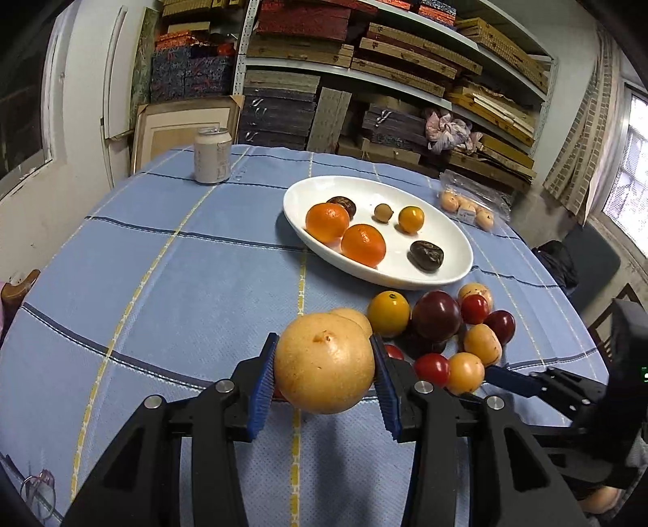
With +z pointing forward from the camera, does the red tomato at x=433, y=368 have the greater z coordinate compared with the pale yellow fruit at x=322, y=355?
yes

Which direction should a lid resting on the red tomato at x=433, y=368 be shifted in the image to cover the pale yellow fruit at x=322, y=355 instead, right or left?
left

To correct an aim that landed on the pale yellow fruit at x=322, y=355 when the red tomato at x=433, y=368 was the target, which way in the image should it move, left or right?
right

For which would a laser rangefinder at the camera measure a longer light flight time: the red tomato at x=433, y=368 or the pale yellow fruit at x=322, y=355?
the red tomato

